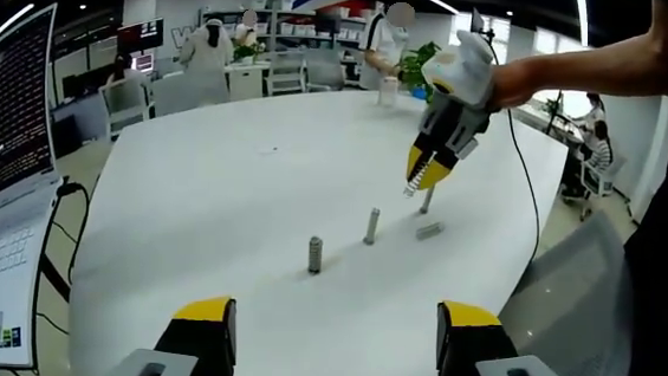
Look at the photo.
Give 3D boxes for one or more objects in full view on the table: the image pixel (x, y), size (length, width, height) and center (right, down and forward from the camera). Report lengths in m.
1. metal cylinder: [316, 244]; [0.014, 0.006, 0.056]; [-0.022, 0.087, 0.296] m

